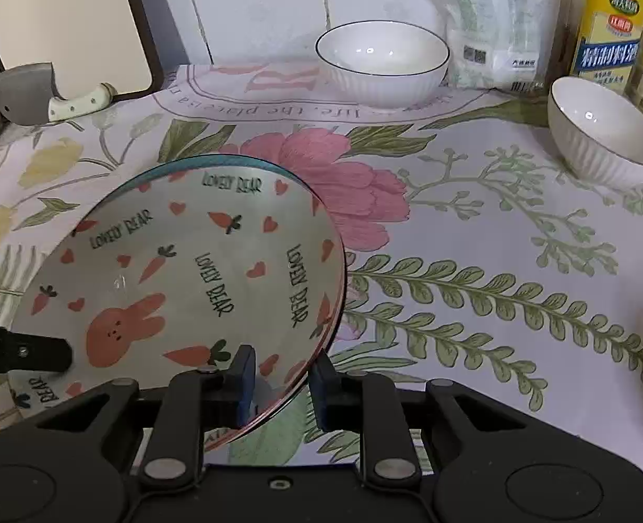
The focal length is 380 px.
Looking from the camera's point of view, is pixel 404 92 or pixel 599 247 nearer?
pixel 599 247

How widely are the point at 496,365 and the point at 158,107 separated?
0.41 metres

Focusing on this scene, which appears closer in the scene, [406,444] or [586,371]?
[406,444]

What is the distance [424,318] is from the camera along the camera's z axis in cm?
22.7

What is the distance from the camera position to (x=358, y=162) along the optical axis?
30.4 centimetres

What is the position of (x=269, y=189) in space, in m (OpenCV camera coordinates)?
(-0.029, -0.040, 0.212)

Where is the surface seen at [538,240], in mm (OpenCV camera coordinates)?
(159, -16, 251)

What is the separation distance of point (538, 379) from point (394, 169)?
0.19 metres

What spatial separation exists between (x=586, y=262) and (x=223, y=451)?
10.73 inches

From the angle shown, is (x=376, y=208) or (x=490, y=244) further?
(x=376, y=208)

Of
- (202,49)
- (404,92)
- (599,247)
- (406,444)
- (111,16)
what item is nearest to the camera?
(406,444)

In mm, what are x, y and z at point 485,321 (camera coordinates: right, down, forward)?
(101, 36, 222)

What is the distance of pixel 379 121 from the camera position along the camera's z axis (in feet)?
1.10

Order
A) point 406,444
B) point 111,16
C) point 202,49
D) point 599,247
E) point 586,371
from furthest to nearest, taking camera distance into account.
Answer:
point 202,49 → point 111,16 → point 599,247 → point 586,371 → point 406,444

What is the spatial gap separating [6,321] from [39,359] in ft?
0.57

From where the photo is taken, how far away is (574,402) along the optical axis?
0.611 feet

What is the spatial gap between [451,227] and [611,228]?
14.8cm

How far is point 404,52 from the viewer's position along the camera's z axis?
337 mm

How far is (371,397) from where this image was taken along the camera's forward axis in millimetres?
85

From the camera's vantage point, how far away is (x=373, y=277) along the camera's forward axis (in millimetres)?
246

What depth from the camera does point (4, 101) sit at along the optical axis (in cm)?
40.4

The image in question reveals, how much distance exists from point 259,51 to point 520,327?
398mm

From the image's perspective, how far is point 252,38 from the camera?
0.40 m
